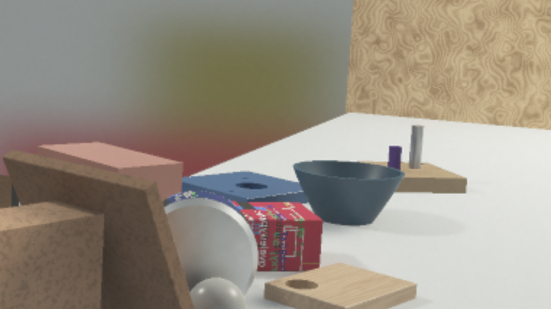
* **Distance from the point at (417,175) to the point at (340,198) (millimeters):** 277
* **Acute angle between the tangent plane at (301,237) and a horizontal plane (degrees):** 90
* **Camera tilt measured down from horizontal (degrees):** 8
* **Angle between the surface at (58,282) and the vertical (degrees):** 0
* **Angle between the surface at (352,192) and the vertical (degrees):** 27
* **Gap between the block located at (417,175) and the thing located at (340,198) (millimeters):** 135
